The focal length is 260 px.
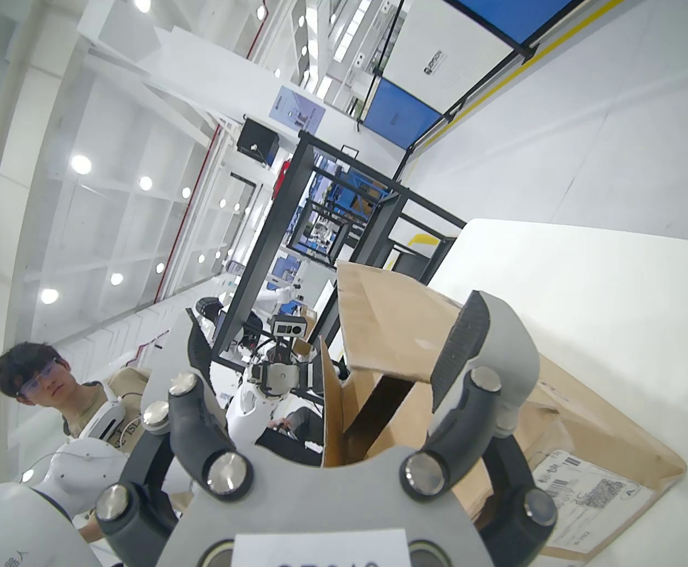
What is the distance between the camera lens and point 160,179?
15.636ft

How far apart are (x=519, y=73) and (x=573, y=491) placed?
9.460 ft

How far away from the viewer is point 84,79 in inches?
118.41

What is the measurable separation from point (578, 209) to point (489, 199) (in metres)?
0.70

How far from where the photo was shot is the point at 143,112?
3958mm

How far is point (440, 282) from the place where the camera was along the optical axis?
670 millimetres

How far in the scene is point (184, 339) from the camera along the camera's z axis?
9.2 cm

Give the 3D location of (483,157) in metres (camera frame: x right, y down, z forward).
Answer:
(1.060, -0.952, 1.997)

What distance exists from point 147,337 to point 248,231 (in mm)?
2663

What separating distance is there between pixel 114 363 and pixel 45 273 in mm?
1613

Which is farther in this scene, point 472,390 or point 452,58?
point 452,58

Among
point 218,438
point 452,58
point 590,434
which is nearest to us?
point 218,438

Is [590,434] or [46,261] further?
[46,261]

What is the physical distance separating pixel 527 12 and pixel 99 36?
170.54 inches

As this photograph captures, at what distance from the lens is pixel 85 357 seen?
11.697ft

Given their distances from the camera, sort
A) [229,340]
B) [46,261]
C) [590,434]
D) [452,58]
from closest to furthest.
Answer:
[590,434], [229,340], [452,58], [46,261]

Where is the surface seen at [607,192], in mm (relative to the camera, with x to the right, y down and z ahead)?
(995, -340, 951)

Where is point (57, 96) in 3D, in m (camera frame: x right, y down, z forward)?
(-3.527, -2.308, 2.782)

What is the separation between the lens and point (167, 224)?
5284 millimetres

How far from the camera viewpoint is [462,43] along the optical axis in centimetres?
204.3

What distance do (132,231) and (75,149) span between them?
1.64 m

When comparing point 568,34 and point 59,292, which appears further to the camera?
point 59,292

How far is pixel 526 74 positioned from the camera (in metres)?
1.87
